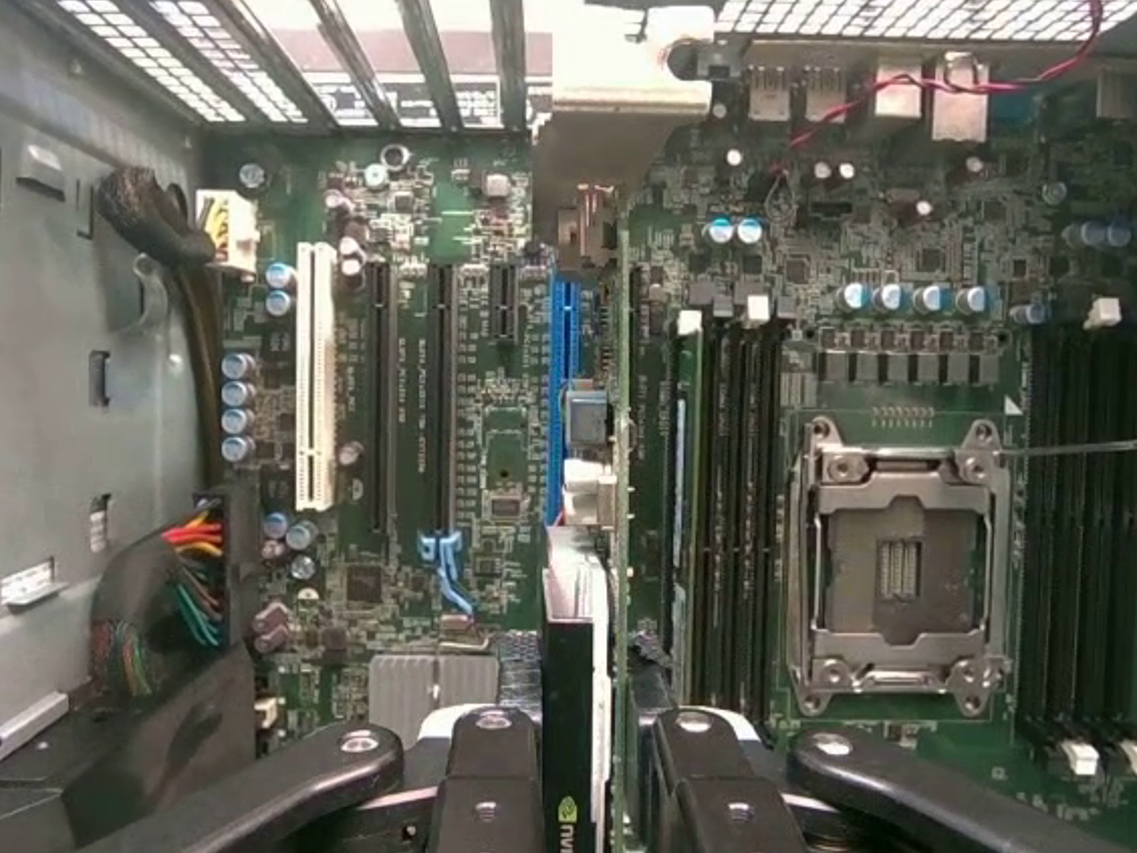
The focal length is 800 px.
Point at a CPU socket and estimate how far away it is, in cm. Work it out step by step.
Pixel: (896, 593)
Endpoints: (896, 692), (901, 448)
Span in pixels = sqrt((901 - 896)**2 + (692 - 448)**2) = 244 px
Physical span ~ 8.3 cm
Depth = focal length * physical span / span in pixels = 800 * 8.3 / 244 = 27.2 cm
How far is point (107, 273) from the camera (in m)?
0.211
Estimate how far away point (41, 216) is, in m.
0.182
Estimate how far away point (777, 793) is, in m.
0.088
